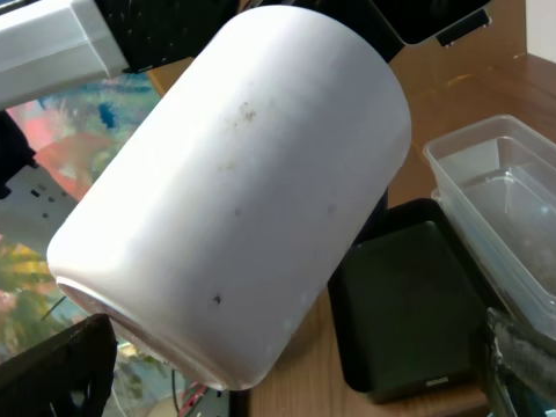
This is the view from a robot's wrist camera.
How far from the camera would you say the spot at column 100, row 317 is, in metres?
Roughly 0.093 m
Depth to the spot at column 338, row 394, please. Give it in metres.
Roughly 0.428 m
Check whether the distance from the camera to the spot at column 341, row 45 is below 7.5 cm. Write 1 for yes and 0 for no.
0
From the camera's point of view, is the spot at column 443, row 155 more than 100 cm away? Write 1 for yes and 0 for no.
0
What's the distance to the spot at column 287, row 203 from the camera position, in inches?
Roughly 4.6 in
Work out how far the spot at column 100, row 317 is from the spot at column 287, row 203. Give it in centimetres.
Roughly 5.9 cm
